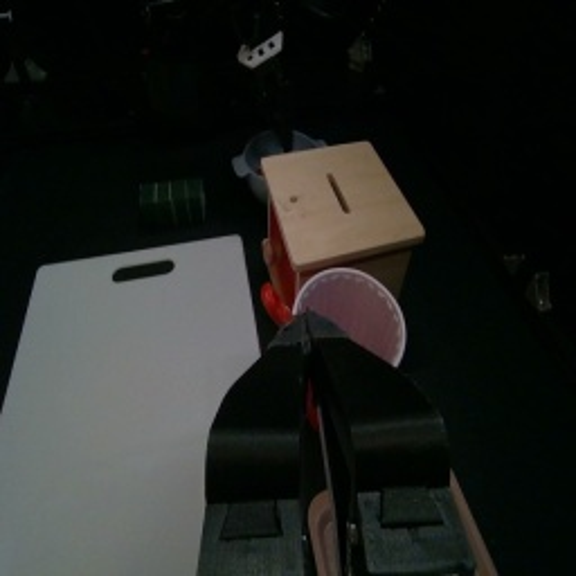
Q: depth of the surface at (x=199, y=172) relative to the surface at (x=32, y=502), how much more
Tell me briefly.
A: By about 29.7 cm.
Q: depth of the surface at (x=64, y=358) relative to the surface at (x=505, y=538), how much more
Tell me briefly.
A: By about 7.8 cm.
Q: depth of the surface at (x=507, y=505) relative to the surface at (x=430, y=552), how much more
Tell me briefly.
A: By about 25.6 cm.
Q: Please estimate how far the surface at (x=199, y=172) lies from the surface at (x=430, y=552). Tell me briefly.
A: ~59.4 cm
Q: Can you tell how far the surface at (x=392, y=273) is from the camera? Tell me briefly.
A: Close to 38.3 cm.
Q: How far would I have to move to get from the surface at (x=64, y=358) to the surface at (x=392, y=273) in a straight line? Tell me briefly.
A: Straight line: 36.5 cm.
Q: Length of the straight line joining the surface at (x=507, y=505) and the surface at (x=32, y=502)? Tell me briefly.
A: Close to 42.2 cm.
